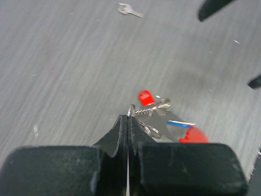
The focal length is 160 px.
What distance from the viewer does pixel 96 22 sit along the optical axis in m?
0.34

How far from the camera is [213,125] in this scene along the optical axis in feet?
0.92

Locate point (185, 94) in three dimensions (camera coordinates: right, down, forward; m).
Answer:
(0.100, -0.007, 0.293)

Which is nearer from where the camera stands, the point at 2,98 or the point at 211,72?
the point at 211,72

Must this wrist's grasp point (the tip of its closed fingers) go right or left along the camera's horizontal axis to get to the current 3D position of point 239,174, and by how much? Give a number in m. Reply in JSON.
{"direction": "right", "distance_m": 0.024}

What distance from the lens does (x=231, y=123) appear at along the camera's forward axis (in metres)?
0.28

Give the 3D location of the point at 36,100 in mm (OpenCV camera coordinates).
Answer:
(-185, 3, 313)

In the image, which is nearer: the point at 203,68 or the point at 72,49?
the point at 203,68

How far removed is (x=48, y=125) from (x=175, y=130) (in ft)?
0.77

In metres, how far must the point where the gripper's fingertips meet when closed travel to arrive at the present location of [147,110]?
0.15

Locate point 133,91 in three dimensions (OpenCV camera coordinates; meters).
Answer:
(0.004, -0.014, 0.301)

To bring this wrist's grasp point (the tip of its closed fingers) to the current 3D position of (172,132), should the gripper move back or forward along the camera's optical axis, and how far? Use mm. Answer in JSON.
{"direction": "forward", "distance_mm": 133}

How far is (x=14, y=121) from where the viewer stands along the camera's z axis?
308 millimetres

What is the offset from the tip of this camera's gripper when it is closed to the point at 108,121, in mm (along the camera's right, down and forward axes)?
(-37, 23, 145)

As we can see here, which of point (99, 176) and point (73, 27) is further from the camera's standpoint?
point (73, 27)

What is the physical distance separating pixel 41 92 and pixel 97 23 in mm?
183

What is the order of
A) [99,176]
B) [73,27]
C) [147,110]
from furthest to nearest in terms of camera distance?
[73,27] → [147,110] → [99,176]

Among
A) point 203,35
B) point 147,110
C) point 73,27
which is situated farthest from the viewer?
point 73,27

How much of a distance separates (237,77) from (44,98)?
369 mm

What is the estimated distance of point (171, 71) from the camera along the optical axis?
0.994ft

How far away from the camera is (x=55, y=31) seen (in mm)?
339

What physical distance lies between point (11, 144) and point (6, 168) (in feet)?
1.13

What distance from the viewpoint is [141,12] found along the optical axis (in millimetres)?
332

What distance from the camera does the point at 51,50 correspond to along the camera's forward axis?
33.1 cm

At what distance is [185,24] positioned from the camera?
0.32 meters

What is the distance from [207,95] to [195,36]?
0.12m

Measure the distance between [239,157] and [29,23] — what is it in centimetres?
49.2
